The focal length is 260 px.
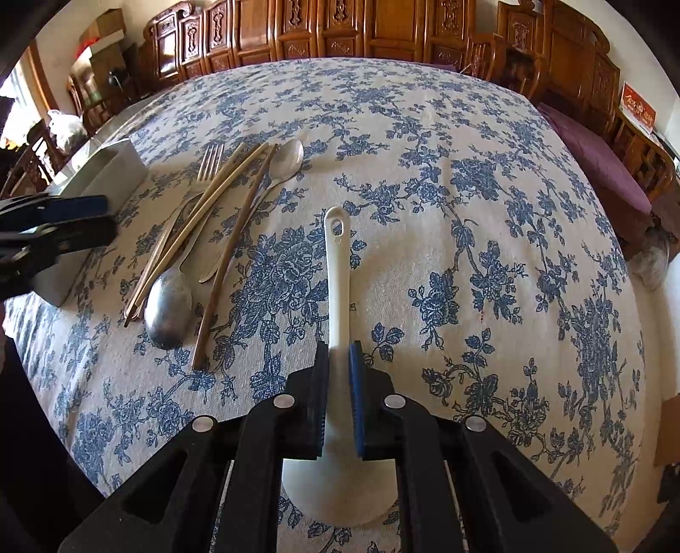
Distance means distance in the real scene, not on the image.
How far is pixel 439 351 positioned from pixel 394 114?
0.274m

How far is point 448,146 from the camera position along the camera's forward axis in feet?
0.726

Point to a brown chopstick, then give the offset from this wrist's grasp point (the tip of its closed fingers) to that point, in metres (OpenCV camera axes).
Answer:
[226,258], offset (-0.076, -0.056, 0.033)

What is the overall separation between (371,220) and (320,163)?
0.082 m

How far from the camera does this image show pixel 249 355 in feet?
0.434

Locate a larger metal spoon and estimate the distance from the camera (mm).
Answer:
(168, 306), 136 mm

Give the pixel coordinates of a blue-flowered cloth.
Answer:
[467, 191]

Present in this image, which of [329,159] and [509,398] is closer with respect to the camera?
[509,398]

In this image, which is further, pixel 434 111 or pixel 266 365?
pixel 434 111

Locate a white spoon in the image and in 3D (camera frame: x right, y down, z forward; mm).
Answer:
[338, 276], at (0, -6, 145)

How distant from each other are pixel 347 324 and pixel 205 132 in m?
0.324

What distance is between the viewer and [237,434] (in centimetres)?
6.9

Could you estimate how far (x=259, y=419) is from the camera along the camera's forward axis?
6.9 centimetres

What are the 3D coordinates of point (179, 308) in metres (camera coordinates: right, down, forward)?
(-0.097, 0.013, 0.138)

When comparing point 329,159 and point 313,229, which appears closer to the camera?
point 313,229

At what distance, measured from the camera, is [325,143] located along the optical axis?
0.743 ft

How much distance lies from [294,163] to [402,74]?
0.374 m

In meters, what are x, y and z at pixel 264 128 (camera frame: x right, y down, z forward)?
(-0.087, -0.186, 0.257)

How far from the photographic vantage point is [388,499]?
8.7 centimetres

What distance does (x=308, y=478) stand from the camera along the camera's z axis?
0.095 meters

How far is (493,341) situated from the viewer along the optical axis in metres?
0.127
